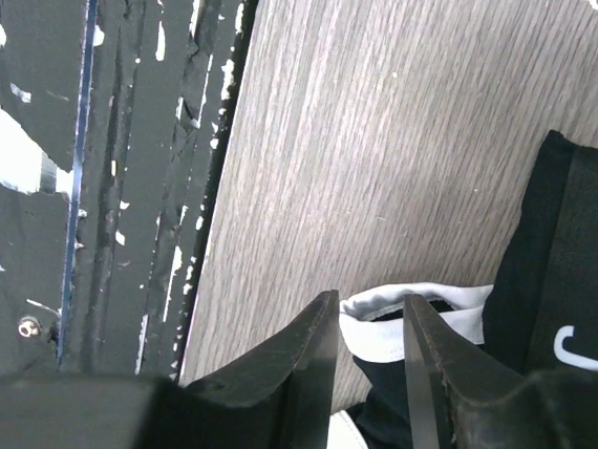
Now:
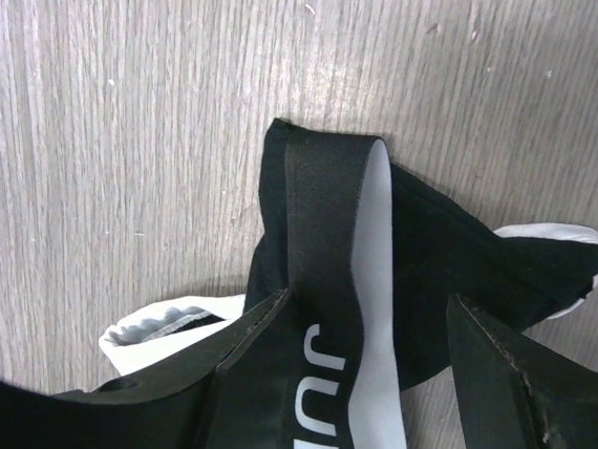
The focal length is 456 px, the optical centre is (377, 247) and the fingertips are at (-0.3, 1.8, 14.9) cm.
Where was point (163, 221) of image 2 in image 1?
[407, 209]
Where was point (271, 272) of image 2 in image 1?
[526, 271]
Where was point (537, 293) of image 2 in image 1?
out of view
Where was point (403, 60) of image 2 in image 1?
out of view
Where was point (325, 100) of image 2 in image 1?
out of view
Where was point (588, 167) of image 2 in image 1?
out of view
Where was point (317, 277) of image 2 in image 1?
[580, 283]
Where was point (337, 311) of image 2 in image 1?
[597, 318]
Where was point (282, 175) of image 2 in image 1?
[562, 184]
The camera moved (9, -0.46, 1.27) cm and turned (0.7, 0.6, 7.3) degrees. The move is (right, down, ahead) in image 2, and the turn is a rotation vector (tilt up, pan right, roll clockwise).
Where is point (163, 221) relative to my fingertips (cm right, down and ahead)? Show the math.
In image 1: (407, 209)
Lens distortion: small
Corrected for the turn = (407, 209) rotated by (-0.7, -0.6, -7.3) degrees = (397, 211)
Shift in x = 397 - 163 = 234 px
Pixels from centre = 397 - 377 = 20 px
Depth = (focal length · move right - pixels from centre · move ahead) / shift = (456 · 9 - 20 · 1.27) / 234 = (4104 - 25.4) / 234 = 4078.6 / 234 = 17.4 cm
Right of the camera = (x - centre x) · depth / focal length = (163 - 377) · 17.4 / 456 = -8.2 cm
Down from the camera = (y - centre y) · depth / focal length = (221 - 247) · 17.4 / 456 = -1.0 cm
Offset = (right, down, depth) - fingertips = (-8.2, -1.0, 17.4) - (-0.3, 1.8, 14.9) = (-7.9, -2.8, 2.5) cm
Between the fingers? no
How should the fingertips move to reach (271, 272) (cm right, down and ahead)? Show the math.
In image 1: (526, 271)
Lens distortion: small
Corrected for the turn = (526, 271) rotated by (-0.7, -0.6, -7.3) degrees = (523, 258)
Shift in x = 523 - 271 = 252 px
Pixels from centre = 523 - 377 = 146 px
Depth = (focal length · move right - pixels from centre · move ahead) / shift = (456 · 9 - 146 · 1.27) / 252 = (4104 - 185.42) / 252 = 3918.58 / 252 = 15.5 cm
Right of the camera = (x - centre x) · depth / focal length = (271 - 377) · 15.5 / 456 = -3.6 cm
Down from the camera = (y - centre y) · depth / focal length = (272 - 247) · 15.5 / 456 = 0.8 cm
Offset = (right, down, depth) - fingertips = (-3.6, 0.8, 15.5) - (-0.3, 1.8, 14.9) = (-3.3, -1.0, 0.6) cm
Between the fingers? maybe
